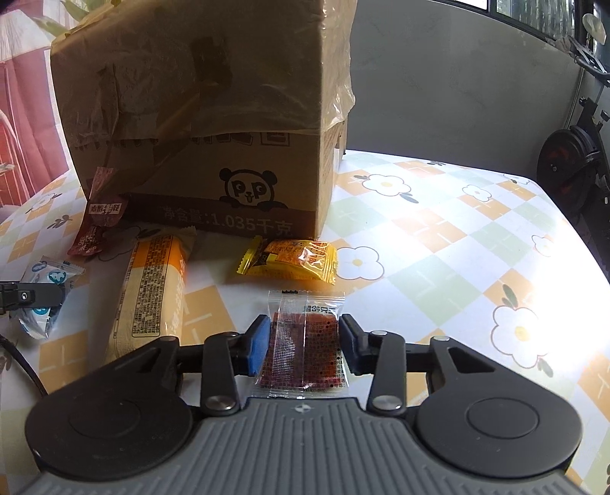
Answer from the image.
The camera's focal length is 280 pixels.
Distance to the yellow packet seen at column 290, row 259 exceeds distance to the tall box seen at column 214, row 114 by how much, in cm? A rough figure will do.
3
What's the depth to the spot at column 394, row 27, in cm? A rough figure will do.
98
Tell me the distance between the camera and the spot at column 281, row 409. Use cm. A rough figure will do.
6
